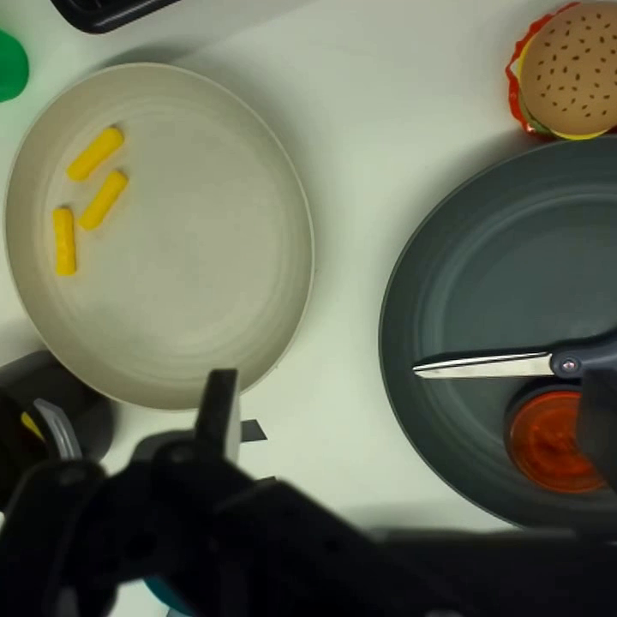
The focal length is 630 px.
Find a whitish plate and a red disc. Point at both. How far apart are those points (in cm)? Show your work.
Whitish plate: pixel (194, 258), depth: about 47.2 cm
Red disc: pixel (551, 446), depth: about 40.1 cm
Difference in the image plane: about 26.9 cm
Depth difference = 47.2 - 40.1 = 7.1 cm
Total distance = sqrt(difference in the image plane^2 + depth difference^2) = sqrt(26.9^2 + 7.1^2) = 27.8 cm
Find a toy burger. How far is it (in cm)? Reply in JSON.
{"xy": [589, 74], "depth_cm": 31.7}
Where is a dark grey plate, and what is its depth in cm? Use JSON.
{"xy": [503, 240], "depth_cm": 39.5}
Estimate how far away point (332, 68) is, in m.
0.413
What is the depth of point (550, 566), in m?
0.090
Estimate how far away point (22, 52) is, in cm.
47.6
